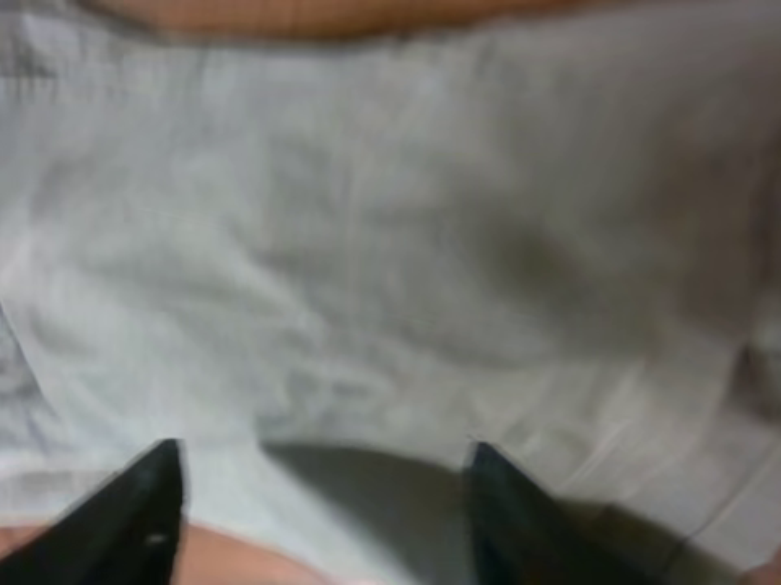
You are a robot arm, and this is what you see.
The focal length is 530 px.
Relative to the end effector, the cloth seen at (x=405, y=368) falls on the right.
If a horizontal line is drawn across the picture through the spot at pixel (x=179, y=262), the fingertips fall below it.
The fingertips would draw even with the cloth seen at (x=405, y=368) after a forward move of 12 centimeters.
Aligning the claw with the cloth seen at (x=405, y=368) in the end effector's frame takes 3 centimeters right and 6 centimeters down.
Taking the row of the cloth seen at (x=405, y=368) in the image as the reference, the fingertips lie below it.
